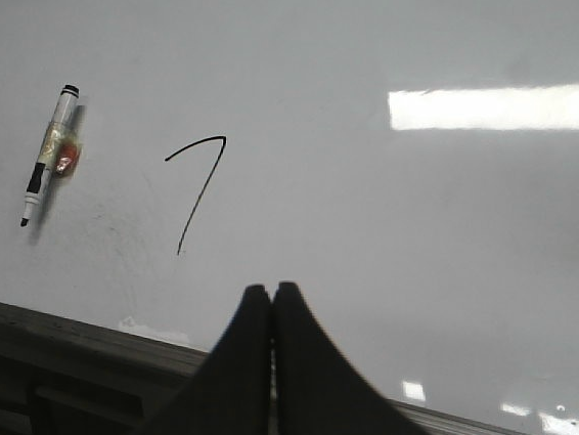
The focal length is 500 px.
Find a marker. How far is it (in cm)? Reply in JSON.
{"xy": [57, 131], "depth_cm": 46.7}
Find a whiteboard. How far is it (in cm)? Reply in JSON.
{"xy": [435, 247], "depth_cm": 32.9}
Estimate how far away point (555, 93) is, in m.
0.336
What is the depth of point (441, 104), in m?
0.362
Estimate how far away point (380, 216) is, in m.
0.350
